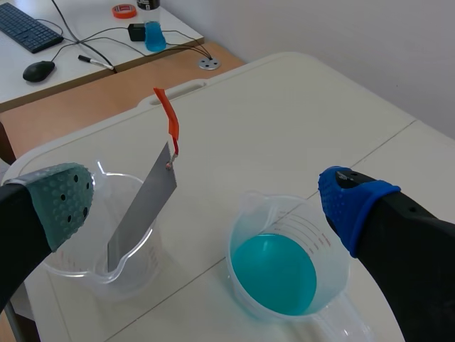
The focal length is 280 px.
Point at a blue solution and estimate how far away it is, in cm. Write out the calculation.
Pixel: (155, 42)
Edge pixels: (145, 36), (163, 36)
Size in the image = 163 - 145 = 18 px
True size ≈ 5.9 cm
Depth = focal length * true size / size in the image = 280 * 5.9 / 18 = 91.8 cm
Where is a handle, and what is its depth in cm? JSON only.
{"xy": [340, 320], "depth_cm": 25.8}
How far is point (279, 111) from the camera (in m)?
0.439
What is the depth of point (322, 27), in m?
0.635
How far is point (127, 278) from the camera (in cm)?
23.5
